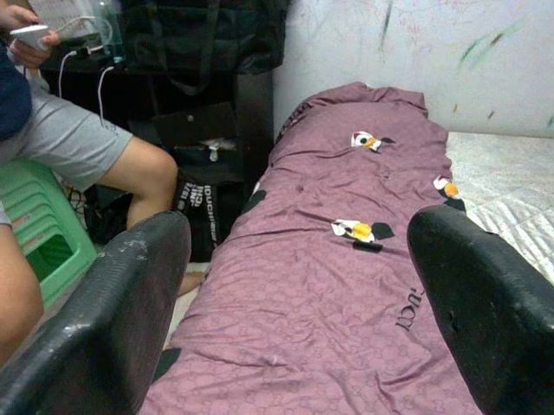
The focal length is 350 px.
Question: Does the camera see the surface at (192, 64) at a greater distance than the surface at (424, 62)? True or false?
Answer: False.

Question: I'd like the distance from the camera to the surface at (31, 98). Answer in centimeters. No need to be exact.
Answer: 73 centimetres.

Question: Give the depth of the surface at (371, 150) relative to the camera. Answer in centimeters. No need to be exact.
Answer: 103 centimetres.

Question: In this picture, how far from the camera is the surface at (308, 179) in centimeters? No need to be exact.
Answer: 90 centimetres.

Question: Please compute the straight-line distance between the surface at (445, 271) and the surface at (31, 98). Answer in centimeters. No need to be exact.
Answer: 89 centimetres.

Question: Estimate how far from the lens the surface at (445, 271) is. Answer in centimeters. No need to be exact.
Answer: 8 centimetres.

